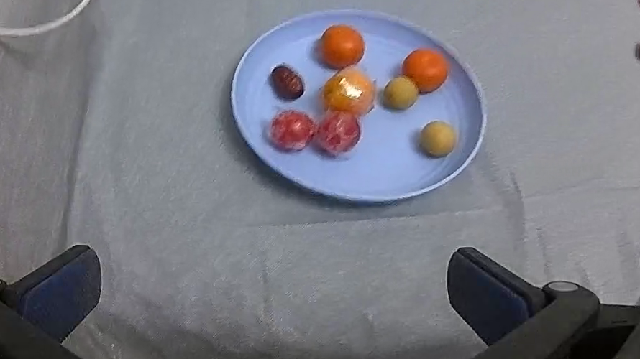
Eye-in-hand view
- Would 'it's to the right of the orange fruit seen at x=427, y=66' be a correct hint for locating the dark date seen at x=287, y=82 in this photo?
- no
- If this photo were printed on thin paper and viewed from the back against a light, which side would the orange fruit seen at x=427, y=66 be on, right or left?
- left
